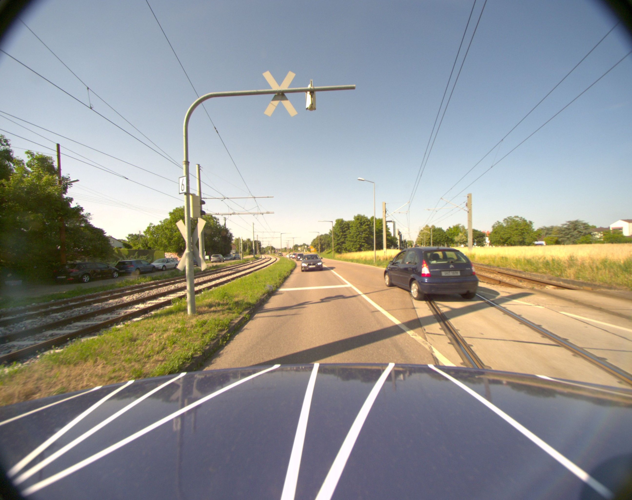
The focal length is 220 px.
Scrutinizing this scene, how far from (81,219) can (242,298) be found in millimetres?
19500

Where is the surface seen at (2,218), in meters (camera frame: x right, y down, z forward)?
(-21.82, -2.37, 15.39)

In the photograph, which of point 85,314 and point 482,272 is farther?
point 85,314

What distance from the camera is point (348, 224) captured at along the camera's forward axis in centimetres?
6408

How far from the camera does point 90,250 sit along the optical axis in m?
17.5

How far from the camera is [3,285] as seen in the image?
13810 millimetres

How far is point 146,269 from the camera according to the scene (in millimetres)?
21925

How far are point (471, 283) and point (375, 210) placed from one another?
1871cm

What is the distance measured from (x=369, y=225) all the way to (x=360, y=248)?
6.68m

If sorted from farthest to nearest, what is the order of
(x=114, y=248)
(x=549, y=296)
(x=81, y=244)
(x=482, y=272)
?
(x=114, y=248) > (x=81, y=244) > (x=549, y=296) > (x=482, y=272)

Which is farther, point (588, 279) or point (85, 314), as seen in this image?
point (588, 279)

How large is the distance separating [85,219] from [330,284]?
24402mm

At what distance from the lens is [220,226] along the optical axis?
202 ft

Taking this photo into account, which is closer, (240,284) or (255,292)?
(255,292)

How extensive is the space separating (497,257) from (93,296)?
81.2 feet

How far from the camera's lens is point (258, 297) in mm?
7743

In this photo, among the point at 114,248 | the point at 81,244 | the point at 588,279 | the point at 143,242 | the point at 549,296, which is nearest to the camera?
the point at 549,296

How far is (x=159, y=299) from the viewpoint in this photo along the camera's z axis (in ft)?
30.6

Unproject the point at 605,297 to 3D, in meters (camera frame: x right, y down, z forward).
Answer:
(8.70, 1.35, 6.70)

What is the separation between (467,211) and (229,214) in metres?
25.8

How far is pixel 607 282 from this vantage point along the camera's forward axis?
750 centimetres

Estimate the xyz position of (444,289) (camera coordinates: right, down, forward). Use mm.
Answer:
(2739, 784, 4769)

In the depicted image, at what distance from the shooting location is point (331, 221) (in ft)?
167
